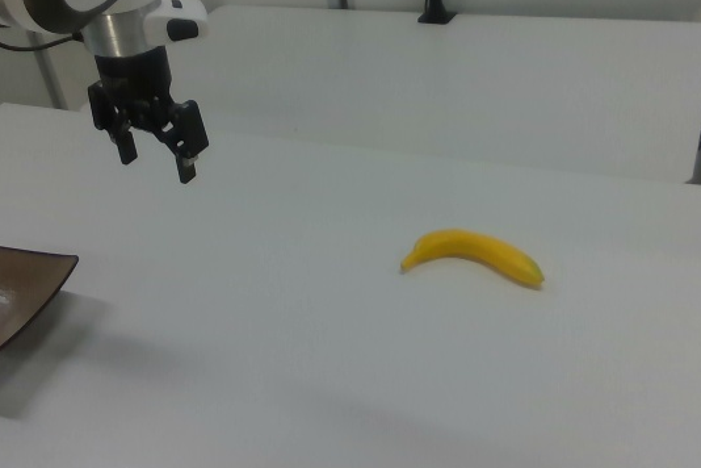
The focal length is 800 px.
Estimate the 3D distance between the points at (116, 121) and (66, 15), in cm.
22.0
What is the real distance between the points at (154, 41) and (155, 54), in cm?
2.4
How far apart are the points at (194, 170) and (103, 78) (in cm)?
14.7
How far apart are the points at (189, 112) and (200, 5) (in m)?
0.114
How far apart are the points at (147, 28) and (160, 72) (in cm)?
6.1
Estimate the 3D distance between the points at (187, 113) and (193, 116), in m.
0.010
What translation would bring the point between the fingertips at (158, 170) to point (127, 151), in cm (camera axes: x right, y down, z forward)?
-3.9, -2.2, 1.1
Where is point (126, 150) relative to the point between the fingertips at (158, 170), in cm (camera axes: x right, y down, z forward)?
-4.0, -2.4, 0.8
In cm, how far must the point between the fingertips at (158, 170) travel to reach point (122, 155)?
4.7
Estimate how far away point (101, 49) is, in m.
0.818
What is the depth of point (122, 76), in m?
0.840
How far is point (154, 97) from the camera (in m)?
0.869
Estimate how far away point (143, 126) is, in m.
0.904
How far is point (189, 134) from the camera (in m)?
0.873
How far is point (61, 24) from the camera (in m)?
0.718
